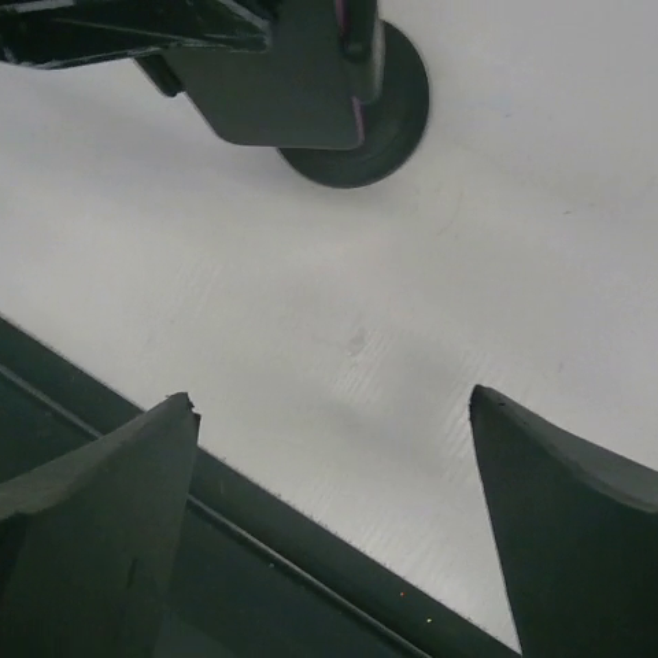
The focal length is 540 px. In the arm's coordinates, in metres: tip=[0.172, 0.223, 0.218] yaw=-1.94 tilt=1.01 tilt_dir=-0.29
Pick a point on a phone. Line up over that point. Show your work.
Phone: pixel (296, 89)
Going straight down, the gripper lands at: (375, 399)
Offset right in the image ≈ -0.019 m
Offset up in the image ≈ 0.121 m
Image right, in the arm's axes = (cos(yaw), sin(yaw)) = (cos(-1.94), sin(-1.94)) = (-0.361, -0.933)
Image up, in the arm's axes = (-sin(yaw), cos(yaw)) = (0.933, -0.361)
Move = offset right · image right + offset up · image up = -0.019 · (-0.361, -0.933) + 0.121 · (0.933, -0.361) = (0.120, -0.026) m
Goal = tip + move = (0.172, 0.223) + (0.120, -0.026) = (0.292, 0.197) m
Length of the move = √(0.120² + (-0.026)²) = 0.123 m
Lined up before the move (within 0.02 m)? 0.123 ≥ 0.02, so no
